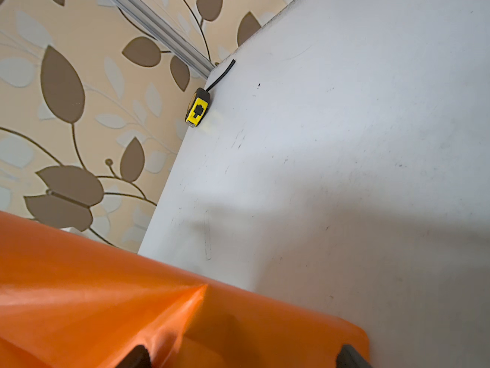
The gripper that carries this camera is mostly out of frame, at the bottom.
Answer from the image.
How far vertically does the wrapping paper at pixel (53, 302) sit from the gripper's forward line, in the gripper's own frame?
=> 23 millimeters up.
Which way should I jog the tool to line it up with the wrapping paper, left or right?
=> Left.
